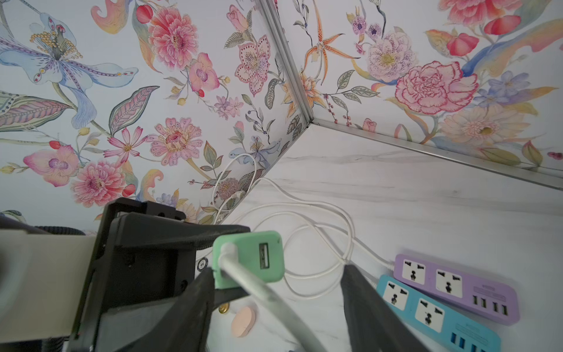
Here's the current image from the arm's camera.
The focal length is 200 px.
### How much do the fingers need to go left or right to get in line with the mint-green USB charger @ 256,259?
1.0 centimeters to the left.

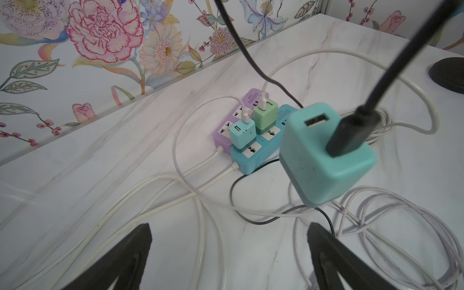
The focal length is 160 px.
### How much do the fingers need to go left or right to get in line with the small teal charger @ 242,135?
2.0 centimeters to the right.

